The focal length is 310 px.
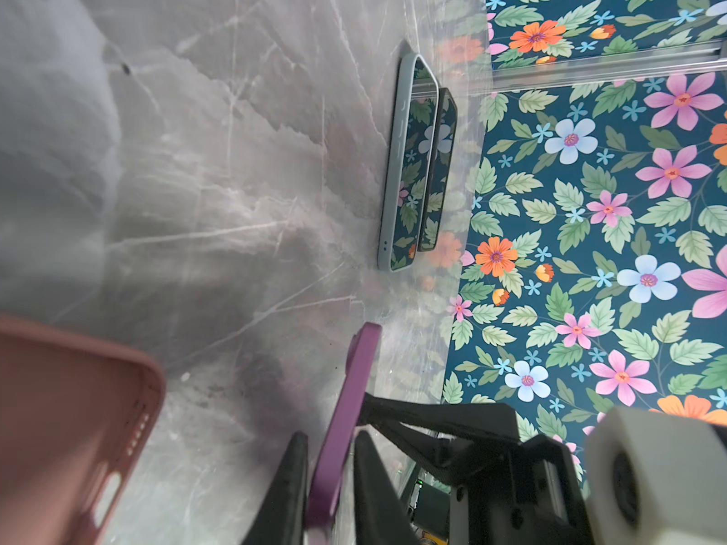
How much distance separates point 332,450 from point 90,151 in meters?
0.094

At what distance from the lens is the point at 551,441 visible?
160 mm

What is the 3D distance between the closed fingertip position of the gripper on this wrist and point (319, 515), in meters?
0.020

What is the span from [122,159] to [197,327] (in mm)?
53

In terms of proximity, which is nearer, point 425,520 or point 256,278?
point 256,278

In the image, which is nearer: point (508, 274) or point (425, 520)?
point (425, 520)

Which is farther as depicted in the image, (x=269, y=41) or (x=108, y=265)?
(x=269, y=41)

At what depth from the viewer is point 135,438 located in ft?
0.262

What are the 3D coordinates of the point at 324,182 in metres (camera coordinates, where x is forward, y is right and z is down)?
(0.158, -0.021, -0.044)

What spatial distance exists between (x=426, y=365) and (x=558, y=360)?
38.5 centimetres

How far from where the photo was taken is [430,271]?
42.9 cm

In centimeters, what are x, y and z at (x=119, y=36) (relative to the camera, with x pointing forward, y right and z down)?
(6.7, -5.9, -5.3)

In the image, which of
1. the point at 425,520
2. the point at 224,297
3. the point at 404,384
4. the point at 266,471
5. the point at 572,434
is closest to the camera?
the point at 224,297

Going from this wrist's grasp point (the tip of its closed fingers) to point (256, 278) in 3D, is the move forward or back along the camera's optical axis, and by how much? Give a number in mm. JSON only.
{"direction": "forward", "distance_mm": 29}

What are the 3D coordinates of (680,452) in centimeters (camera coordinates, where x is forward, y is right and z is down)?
(8.3, 7.7, 4.1)

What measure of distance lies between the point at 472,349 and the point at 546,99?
0.553 m

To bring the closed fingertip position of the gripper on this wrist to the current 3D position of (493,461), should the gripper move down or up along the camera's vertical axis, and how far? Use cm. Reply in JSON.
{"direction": "down", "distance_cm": 4.0}

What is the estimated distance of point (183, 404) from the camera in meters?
0.099

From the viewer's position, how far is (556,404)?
28.42 inches

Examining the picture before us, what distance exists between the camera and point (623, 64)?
0.636m

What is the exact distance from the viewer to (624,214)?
662mm

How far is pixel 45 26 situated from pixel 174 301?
0.066 meters

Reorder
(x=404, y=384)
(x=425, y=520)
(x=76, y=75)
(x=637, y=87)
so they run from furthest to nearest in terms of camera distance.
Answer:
(x=637, y=87) > (x=404, y=384) > (x=425, y=520) > (x=76, y=75)

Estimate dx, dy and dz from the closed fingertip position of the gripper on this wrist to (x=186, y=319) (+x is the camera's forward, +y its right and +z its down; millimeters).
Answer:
(2, -48, -37)

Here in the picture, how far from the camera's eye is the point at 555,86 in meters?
0.698

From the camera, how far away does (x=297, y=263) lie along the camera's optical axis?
0.147 m

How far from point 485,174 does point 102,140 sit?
79.7 cm
